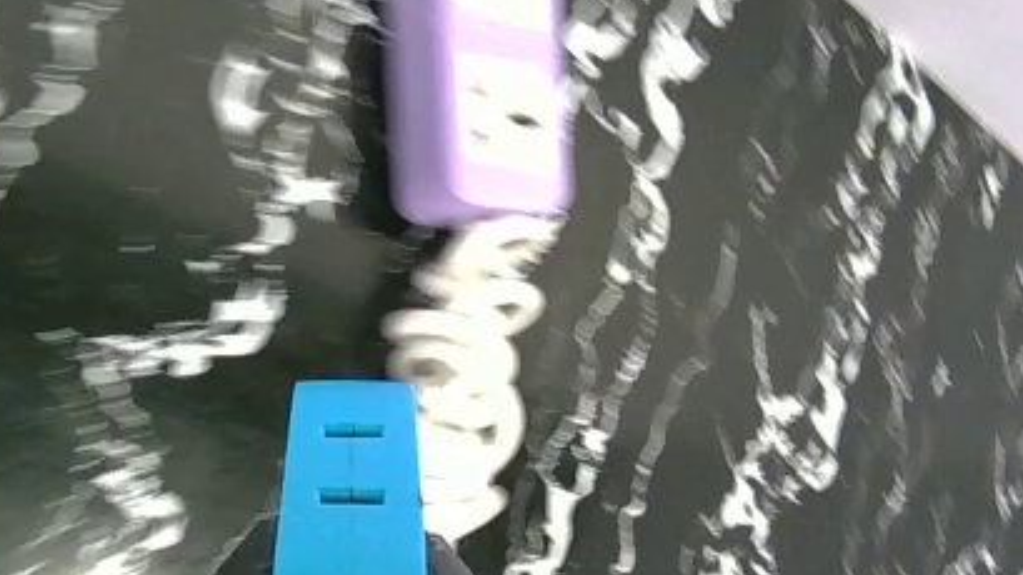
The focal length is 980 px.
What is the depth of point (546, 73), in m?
0.332
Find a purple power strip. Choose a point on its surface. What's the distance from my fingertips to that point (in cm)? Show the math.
Where the fingertips would meet: pixel (356, 561), depth ≈ 14.9 cm
Purple power strip: pixel (478, 138), depth ≈ 31.8 cm
Forward = object depth − fingertip depth = 31.8 − 14.9 = 16.9 cm
Right of the fingertips ≈ 3.8 cm
Down from the fingertips ≈ -11.6 cm
Straight-line distance = √(forward² + right² + down²) = √(16.9² + 3.8² + (-11.6)²) = 20.8 cm
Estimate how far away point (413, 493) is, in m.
0.115
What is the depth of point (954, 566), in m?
0.505
